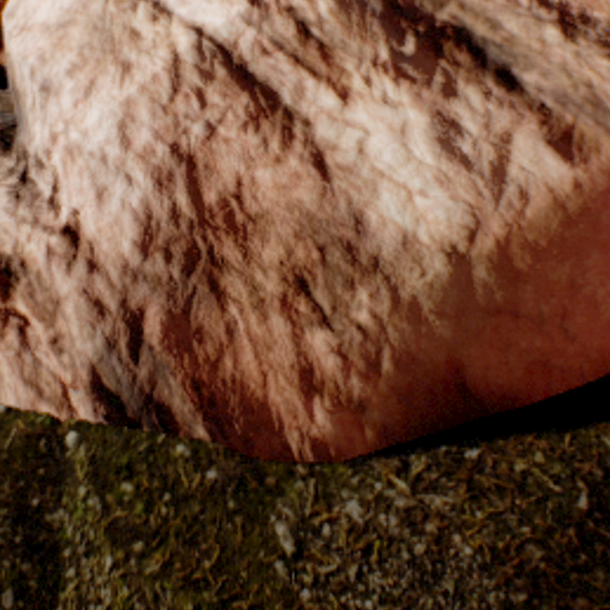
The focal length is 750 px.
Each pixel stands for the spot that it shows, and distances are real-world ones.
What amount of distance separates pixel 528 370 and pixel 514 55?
1.46 metres

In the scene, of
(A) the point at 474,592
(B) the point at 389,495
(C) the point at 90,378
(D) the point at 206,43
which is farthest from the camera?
(D) the point at 206,43

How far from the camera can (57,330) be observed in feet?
11.7

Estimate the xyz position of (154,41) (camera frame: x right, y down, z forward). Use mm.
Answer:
(-819, -1441, 3881)

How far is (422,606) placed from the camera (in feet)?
9.98

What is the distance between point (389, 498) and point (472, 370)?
63cm

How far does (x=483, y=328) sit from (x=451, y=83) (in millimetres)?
1166

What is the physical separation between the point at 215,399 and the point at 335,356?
57 cm

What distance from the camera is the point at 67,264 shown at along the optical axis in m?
3.62

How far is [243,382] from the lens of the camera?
3401 millimetres

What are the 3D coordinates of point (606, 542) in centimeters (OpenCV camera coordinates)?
(107, 84, 315)

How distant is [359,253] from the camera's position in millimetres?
3400

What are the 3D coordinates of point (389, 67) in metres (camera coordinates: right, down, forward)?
(0.40, -1.18, 3.69)

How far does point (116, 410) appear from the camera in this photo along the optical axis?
11.4 feet

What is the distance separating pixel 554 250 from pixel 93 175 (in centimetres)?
217

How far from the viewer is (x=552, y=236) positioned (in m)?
3.37

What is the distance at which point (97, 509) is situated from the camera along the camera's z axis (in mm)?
3287

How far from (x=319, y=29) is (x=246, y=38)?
1.23 ft

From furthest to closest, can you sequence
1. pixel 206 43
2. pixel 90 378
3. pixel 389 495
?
pixel 206 43 > pixel 90 378 > pixel 389 495

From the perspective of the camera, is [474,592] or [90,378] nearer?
[474,592]

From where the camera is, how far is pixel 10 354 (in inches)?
142

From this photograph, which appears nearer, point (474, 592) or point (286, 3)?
point (474, 592)

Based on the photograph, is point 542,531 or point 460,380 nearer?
point 542,531
